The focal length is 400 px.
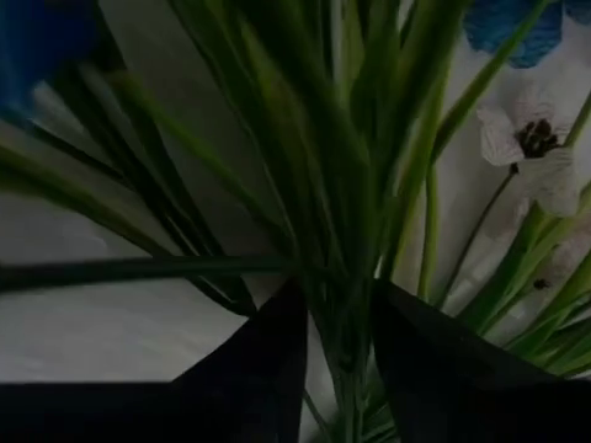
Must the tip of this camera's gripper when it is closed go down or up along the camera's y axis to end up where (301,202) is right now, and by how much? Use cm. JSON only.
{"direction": "up", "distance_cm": 2.5}

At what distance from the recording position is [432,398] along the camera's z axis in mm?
65

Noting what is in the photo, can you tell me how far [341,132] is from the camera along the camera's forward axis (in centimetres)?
8.8

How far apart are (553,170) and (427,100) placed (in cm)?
4.3

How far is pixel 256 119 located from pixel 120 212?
0.036m

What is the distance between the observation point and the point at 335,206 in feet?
0.314

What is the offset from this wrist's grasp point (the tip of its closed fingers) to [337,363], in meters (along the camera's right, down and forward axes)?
(0.000, 0.021, 0.006)

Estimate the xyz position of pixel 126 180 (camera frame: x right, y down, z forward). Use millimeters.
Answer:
(-36, -9, 85)

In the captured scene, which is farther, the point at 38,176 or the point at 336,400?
the point at 336,400

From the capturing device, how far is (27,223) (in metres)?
0.081

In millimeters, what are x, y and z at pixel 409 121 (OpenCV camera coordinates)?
(27, -23, 93)

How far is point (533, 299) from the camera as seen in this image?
0.134 metres

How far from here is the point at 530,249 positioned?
11.9 centimetres

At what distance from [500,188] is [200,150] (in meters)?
0.082

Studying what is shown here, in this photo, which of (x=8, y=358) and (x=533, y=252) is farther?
(x=533, y=252)

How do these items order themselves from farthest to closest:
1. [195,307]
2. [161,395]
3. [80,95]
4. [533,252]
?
[533,252], [195,307], [80,95], [161,395]

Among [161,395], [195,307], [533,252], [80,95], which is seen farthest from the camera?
[533,252]

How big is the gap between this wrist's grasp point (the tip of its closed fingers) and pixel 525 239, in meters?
0.060

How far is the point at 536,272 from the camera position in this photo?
5.07 inches

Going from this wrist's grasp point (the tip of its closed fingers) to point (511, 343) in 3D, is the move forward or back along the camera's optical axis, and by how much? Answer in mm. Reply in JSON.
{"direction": "forward", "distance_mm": 29}

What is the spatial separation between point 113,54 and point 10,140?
0.084ft

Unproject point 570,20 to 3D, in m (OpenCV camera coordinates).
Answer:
(0.065, -0.048, 0.092)

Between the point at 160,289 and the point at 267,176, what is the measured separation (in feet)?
0.122

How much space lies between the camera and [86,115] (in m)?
0.078

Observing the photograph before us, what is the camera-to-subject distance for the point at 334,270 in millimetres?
103

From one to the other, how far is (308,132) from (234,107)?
0.65 inches
